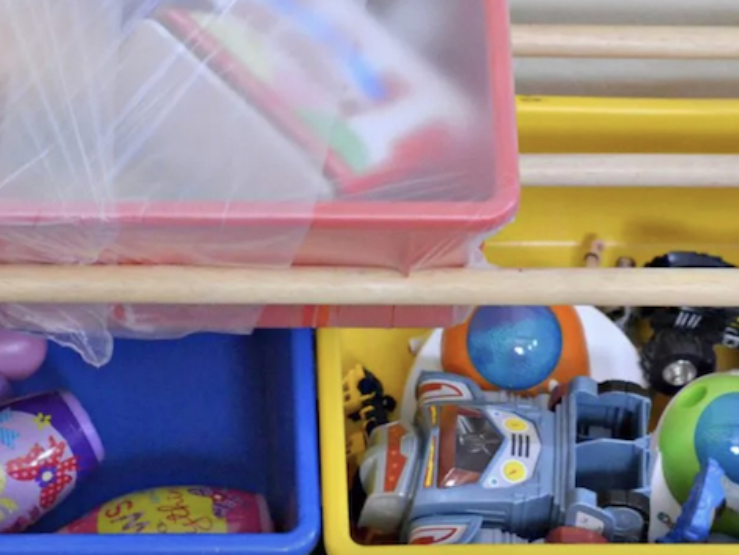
How long does the toy egg @ [518, 348] measure from end to end? Give it in centimetres. Use a full sentence. Measured along its longest side, the toy egg @ [518, 348] is about 6.6 centimeters.
Range to the toy egg @ [518, 348]? Give it in centimetres. Use a full sentence. In this image, the depth of the toy egg @ [518, 348] is roughly 108.7 centimeters.
The toy car @ [511, 464] — real length? Give it in centimetres. Use a full sentence. The longest measurement of the toy car @ [511, 464] is around 12.4 centimeters.
